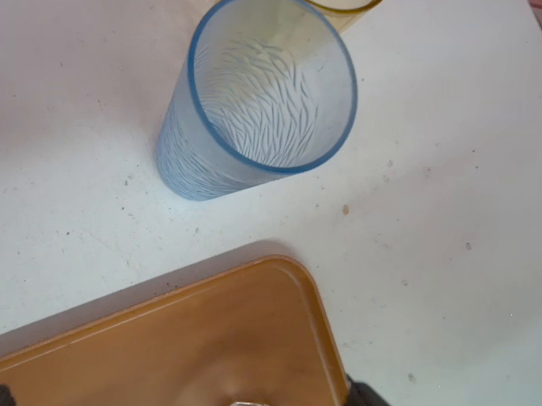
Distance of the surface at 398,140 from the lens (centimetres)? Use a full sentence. The range from the camera to the surface at 398,140 is 39.5 centimetres.
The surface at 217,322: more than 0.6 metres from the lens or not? no
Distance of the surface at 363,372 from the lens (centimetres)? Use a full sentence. From where the picture was taken, the surface at 363,372 is about 34.4 centimetres away.
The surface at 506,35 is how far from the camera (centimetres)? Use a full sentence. From the viewpoint of this photo, the surface at 506,35 is 47.8 centimetres away.
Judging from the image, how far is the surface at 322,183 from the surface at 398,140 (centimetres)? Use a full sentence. The vector from the surface at 322,183 to the surface at 398,140 has a length of 9.0 centimetres.
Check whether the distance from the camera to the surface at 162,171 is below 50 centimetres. yes
